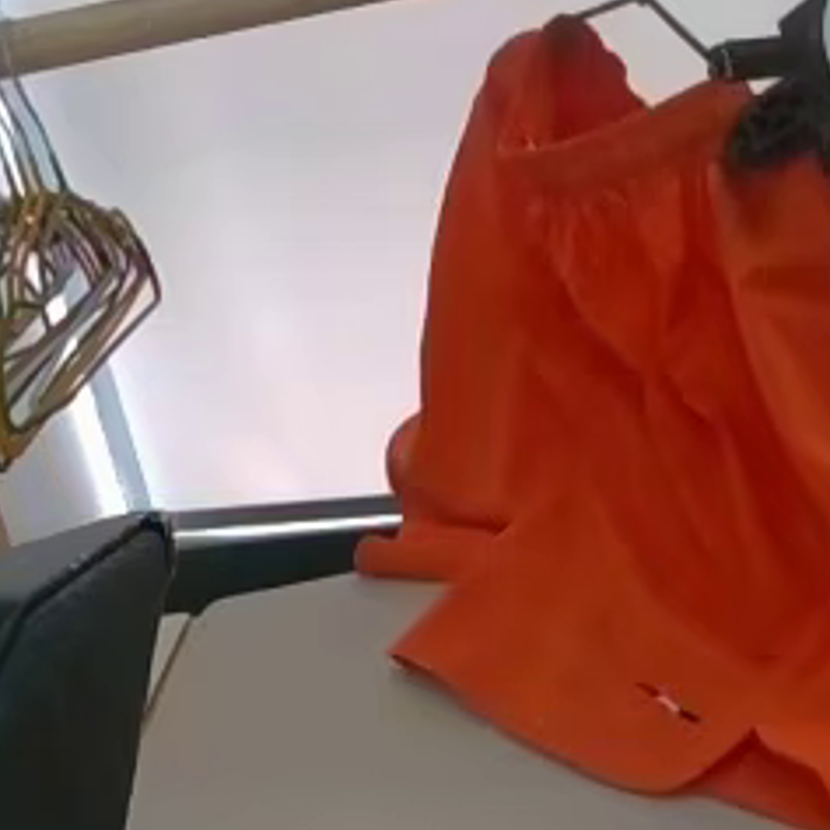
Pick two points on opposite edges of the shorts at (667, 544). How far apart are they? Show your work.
Actual size ~ 25.3 cm
Edges: (611, 782), (757, 165)
Size in pixels = sqrt((757 - 611)**2 + (782 - 165)**2) = 634 px
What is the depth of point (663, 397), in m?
0.625
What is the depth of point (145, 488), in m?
1.203
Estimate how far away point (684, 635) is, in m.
0.600
